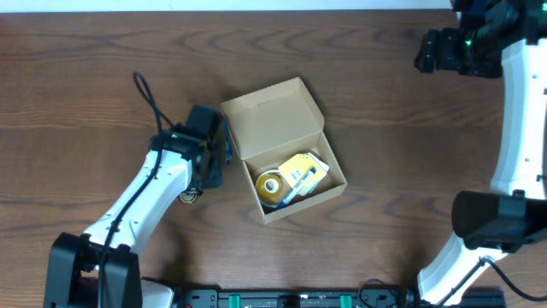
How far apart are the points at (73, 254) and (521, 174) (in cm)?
49.6
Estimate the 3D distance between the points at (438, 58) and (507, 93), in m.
0.16
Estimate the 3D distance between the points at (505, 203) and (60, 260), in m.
0.49
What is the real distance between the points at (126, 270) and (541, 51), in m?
0.51
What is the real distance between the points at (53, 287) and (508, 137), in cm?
54.5
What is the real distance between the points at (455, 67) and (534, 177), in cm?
24.4
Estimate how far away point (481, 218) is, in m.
0.46
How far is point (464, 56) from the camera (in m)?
0.59
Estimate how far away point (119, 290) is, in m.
0.41
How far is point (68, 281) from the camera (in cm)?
42.1
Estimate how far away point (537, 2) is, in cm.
43.3
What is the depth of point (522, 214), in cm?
42.6
